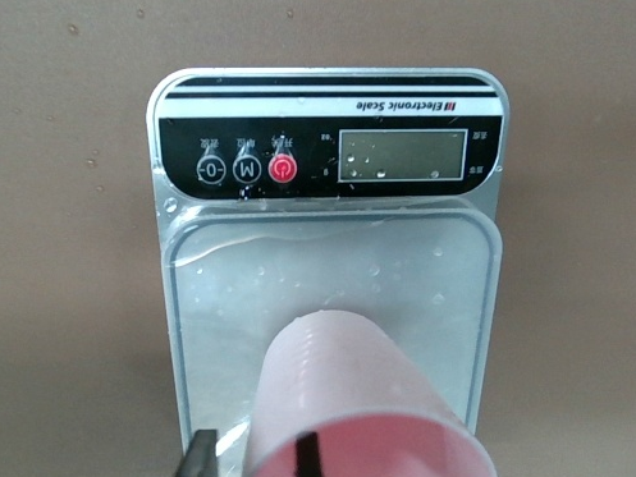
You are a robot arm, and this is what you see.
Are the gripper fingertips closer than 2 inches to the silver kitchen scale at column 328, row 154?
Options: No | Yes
No
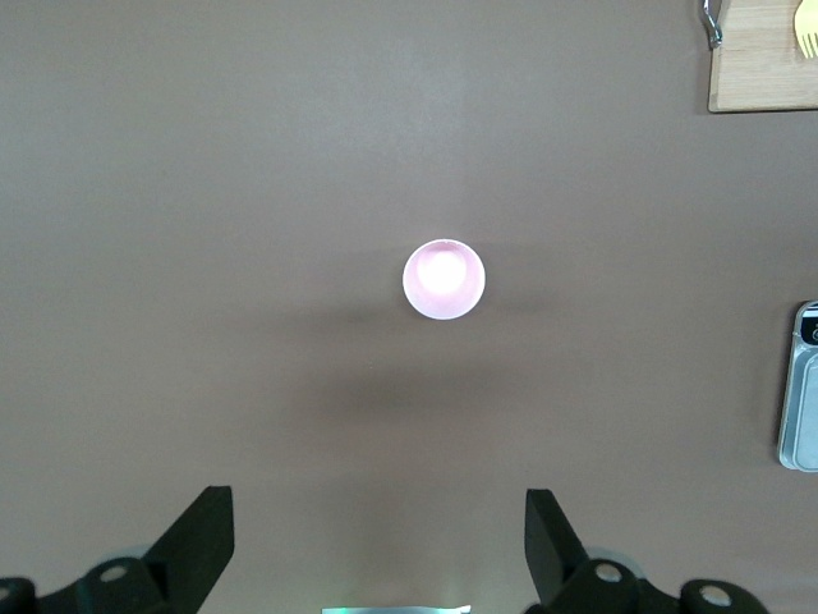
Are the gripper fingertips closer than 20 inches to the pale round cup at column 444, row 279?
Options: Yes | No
Yes
